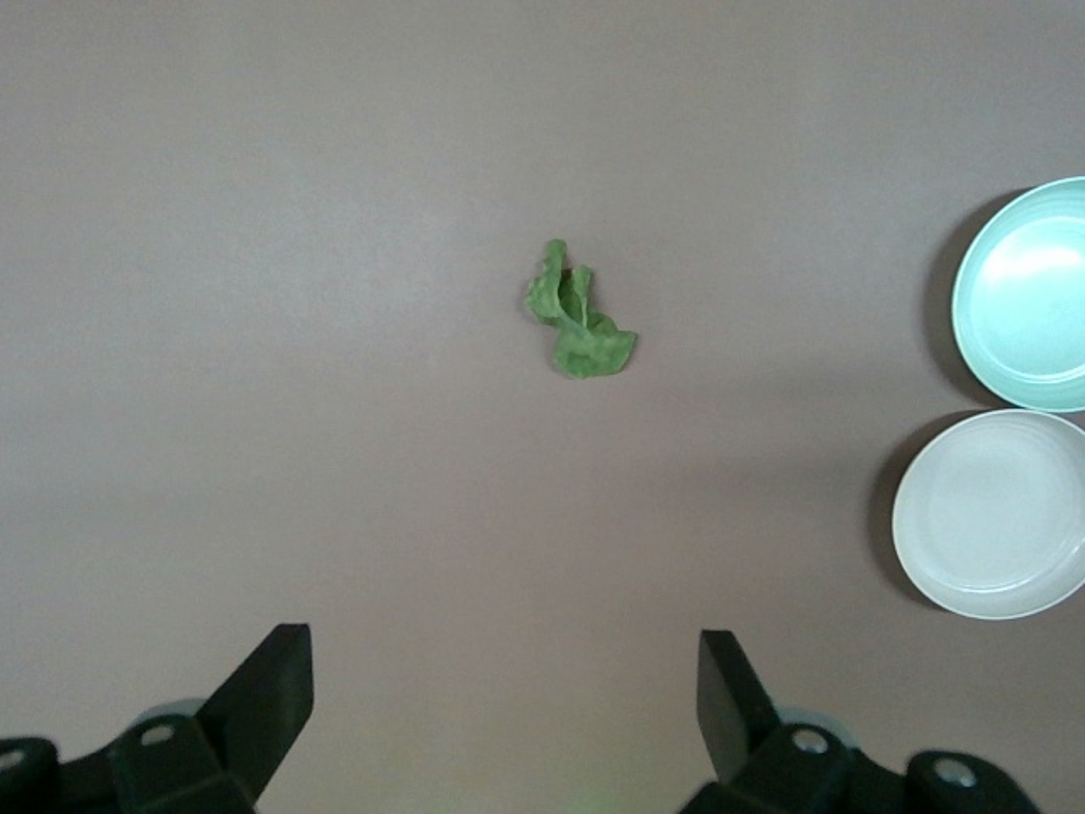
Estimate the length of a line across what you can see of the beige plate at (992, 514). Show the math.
Actual span ≈ 19.6 cm
Opposite edges: (987, 412), (987, 619)
Apparent span = 619 - 412 = 207 px
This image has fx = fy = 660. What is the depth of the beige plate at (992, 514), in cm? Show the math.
Distance from the camera = focal length * actual span / apparent span = 660 * 19.6 / 207 = 62.5 cm
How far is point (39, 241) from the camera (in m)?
0.610
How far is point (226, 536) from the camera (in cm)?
65.0
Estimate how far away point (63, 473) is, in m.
0.646
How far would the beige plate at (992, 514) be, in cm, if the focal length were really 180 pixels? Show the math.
Distance from the camera = focal length * actual span / apparent span = 180 * 19.6 / 207 = 17.0 cm
